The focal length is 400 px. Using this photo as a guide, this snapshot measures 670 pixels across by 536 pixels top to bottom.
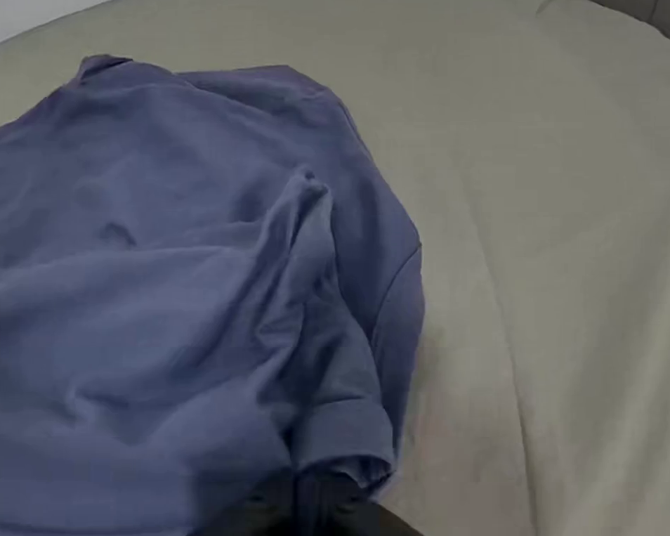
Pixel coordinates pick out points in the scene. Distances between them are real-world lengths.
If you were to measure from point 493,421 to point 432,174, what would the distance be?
0.458 feet

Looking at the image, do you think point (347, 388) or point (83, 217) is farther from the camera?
point (83, 217)

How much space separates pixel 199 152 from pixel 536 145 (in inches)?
8.46

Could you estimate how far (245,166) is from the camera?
196 mm

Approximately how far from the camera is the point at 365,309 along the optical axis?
0.152m

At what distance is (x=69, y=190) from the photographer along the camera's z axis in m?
0.199

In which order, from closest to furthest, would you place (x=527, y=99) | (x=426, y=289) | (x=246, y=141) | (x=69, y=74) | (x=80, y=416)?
1. (x=80, y=416)
2. (x=426, y=289)
3. (x=246, y=141)
4. (x=527, y=99)
5. (x=69, y=74)

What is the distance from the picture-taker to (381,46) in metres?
0.346

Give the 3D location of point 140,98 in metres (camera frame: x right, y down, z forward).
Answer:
(-0.122, -0.111, 0.222)

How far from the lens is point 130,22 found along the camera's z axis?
49.5cm

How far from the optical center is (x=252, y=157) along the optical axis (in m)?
0.199

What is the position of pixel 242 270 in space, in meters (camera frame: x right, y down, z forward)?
(-0.035, 0.001, 0.149)

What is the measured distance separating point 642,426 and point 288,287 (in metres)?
0.164

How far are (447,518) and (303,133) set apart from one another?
195 mm

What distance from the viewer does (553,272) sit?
0.180m

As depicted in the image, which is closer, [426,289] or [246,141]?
[426,289]

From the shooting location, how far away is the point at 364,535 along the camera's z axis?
7.0 cm

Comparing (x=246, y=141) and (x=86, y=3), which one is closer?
(x=246, y=141)

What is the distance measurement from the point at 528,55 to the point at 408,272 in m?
0.338

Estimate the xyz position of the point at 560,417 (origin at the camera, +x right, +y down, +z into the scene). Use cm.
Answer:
(9.1, 5.8, 13.7)

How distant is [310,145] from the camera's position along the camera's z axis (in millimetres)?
206

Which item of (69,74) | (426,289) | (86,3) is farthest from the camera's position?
(86,3)

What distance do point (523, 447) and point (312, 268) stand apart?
0.107m
